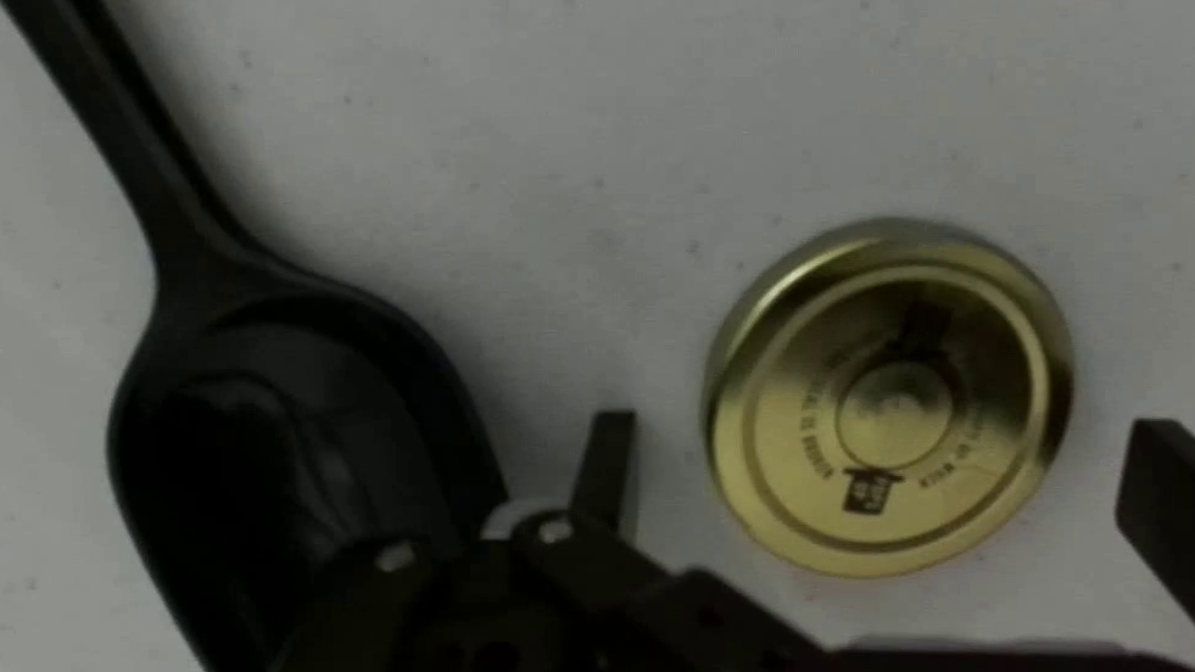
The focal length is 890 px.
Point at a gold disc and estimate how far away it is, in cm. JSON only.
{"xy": [888, 362], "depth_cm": 15.6}
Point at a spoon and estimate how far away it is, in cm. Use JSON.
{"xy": [299, 447], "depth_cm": 12.8}
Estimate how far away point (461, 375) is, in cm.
14.9
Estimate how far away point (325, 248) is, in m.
0.14
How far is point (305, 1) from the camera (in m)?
0.13
